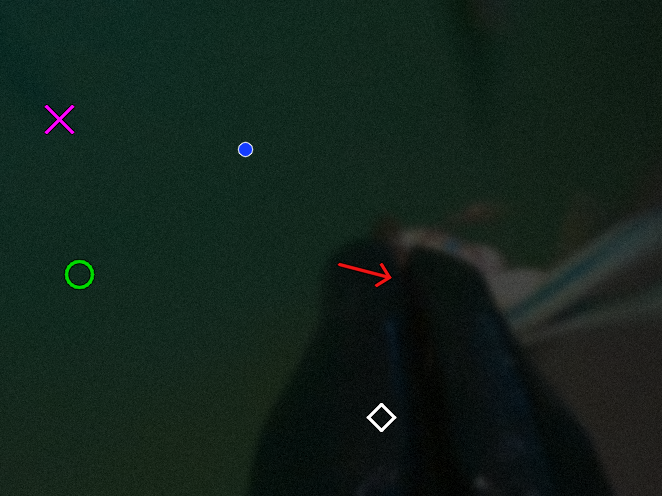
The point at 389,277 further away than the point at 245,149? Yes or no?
no

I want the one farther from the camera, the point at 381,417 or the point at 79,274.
As for the point at 381,417 and the point at 79,274, the farther away is the point at 79,274.

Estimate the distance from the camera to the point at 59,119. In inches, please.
The camera sees the point at 59,119 at a depth of 6.8 inches.

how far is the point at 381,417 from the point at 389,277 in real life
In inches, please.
The 3D distance between the point at 389,277 and the point at 381,417 comes to 1.0 inches.

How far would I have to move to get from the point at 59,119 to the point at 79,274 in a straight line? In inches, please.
Measured in 3D, the distance from the point at 59,119 to the point at 79,274 is 1.7 inches.

